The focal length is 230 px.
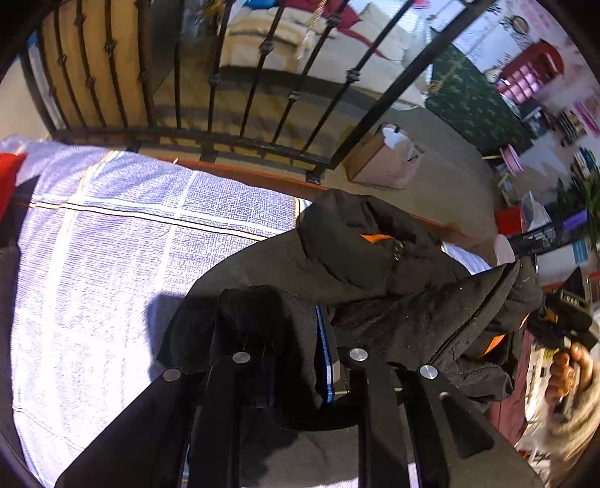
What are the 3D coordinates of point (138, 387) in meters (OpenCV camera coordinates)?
(-0.160, 0.134, 0.157)

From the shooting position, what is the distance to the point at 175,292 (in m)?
0.203

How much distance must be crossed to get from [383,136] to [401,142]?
0.381 ft

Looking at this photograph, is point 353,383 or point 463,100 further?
point 463,100

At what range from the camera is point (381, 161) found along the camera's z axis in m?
0.847

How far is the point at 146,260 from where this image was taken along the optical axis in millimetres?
198

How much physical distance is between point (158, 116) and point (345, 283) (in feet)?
3.312

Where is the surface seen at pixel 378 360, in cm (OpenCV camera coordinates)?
(2.9, 3.9, 7.4)

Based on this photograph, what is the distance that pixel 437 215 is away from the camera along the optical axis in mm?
1125

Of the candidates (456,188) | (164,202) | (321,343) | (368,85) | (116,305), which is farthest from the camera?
(456,188)

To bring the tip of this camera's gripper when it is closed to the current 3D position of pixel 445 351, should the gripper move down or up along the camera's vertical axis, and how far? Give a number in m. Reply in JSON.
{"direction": "down", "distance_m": 0.047}

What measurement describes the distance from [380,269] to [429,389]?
0.625ft

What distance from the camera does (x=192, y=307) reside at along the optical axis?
0.626 feet

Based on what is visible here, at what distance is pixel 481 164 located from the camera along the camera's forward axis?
5.619ft

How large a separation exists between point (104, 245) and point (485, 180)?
8.477 ft

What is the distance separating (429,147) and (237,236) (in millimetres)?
1628

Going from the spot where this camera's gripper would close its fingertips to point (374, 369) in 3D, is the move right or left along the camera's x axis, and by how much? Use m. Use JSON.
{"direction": "right", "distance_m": 0.026}

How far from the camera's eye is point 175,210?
0.730 feet

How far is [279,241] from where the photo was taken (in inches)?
9.76

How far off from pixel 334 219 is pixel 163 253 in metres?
0.184

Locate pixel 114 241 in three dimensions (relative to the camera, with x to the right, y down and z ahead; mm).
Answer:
(-194, -11, 186)

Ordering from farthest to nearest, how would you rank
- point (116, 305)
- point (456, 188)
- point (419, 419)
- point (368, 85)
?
point (456, 188) > point (368, 85) > point (116, 305) > point (419, 419)

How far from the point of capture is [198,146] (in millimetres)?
781

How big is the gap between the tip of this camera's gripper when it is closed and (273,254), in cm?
11.6

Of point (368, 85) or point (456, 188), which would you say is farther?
point (456, 188)

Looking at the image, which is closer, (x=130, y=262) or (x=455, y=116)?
(x=130, y=262)

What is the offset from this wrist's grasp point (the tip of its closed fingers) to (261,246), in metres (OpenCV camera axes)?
(-0.039, -0.041, 0.109)
